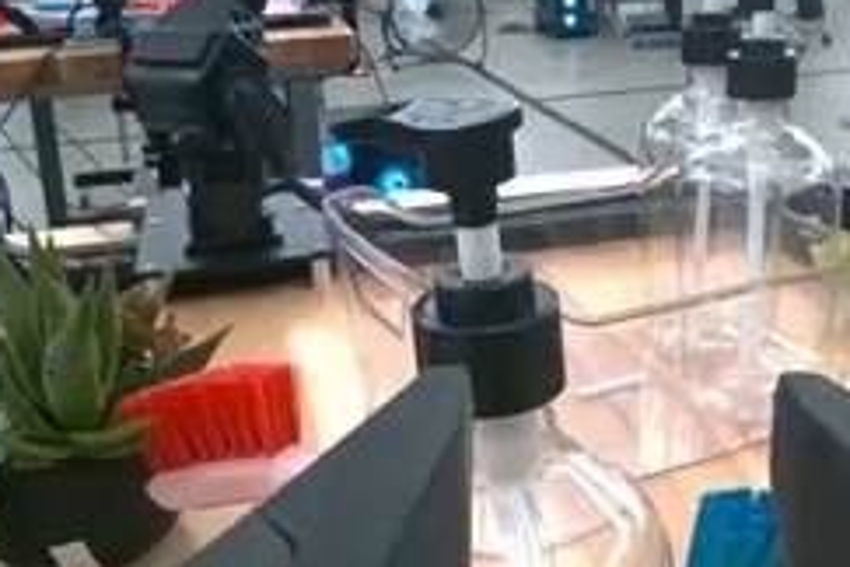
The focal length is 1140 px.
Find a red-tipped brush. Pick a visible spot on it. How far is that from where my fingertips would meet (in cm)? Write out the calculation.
Where the fingertips would meet: at (619, 439), depth: about 10.9 cm
Red-tipped brush: at (222, 453), depth: about 39.4 cm
Ahead = object depth - fingertip depth = 39.4 - 10.9 = 28.5 cm
Right of the fingertips: about -11.0 cm
Down from the fingertips: about 5.3 cm
Straight-line distance = sqrt(ahead^2 + right^2 + down^2) = sqrt(28.5^2 + (-11.0)^2 + 5.3^2) = 31.0 cm
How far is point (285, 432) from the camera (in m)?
0.392
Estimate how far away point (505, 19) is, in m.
5.597
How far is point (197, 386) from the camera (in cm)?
39.6
